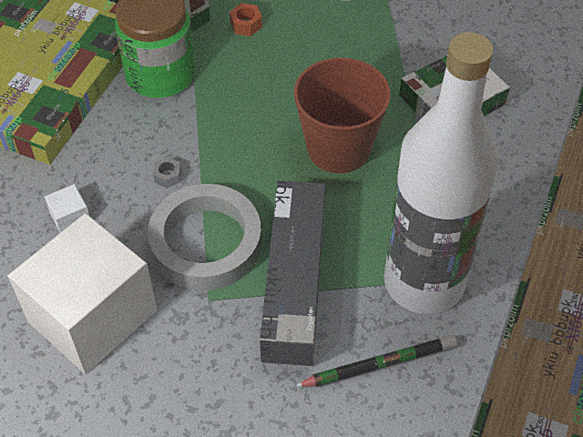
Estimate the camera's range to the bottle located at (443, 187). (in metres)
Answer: ~0.763 metres
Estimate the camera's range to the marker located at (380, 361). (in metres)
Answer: ~0.878 metres
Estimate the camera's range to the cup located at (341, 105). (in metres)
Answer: ~1.023 metres
